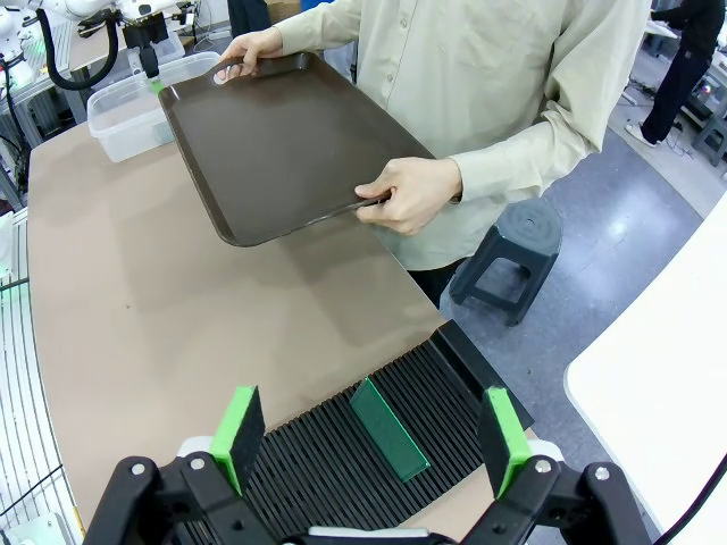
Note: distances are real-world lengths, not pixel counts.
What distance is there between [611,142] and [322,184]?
2826mm

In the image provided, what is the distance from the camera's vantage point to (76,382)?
0.481 meters

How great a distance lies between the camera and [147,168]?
71.9 cm

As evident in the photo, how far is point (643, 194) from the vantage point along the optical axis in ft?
7.059

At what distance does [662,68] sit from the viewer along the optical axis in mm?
3634

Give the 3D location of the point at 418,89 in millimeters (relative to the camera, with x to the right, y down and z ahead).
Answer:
(80, -282, 541)

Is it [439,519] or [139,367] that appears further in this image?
[139,367]

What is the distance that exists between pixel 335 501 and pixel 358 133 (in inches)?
19.43

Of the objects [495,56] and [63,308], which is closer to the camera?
[495,56]

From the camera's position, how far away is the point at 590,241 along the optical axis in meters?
1.873

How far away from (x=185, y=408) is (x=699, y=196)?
3.374 meters

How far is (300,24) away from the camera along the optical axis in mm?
615

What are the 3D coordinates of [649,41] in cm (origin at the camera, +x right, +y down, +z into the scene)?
(371.3, -314.1, 363.4)

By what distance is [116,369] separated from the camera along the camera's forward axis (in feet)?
1.645

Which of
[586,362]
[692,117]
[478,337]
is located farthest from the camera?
[692,117]

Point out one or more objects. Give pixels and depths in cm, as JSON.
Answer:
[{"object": "standing board", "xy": [398, 449], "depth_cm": 42.9}, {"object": "tray", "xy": [285, 136], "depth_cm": 54.5}, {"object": "grey stool", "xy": [517, 243], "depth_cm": 131.6}]

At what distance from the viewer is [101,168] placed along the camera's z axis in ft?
2.347

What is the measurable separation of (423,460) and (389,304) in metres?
0.257
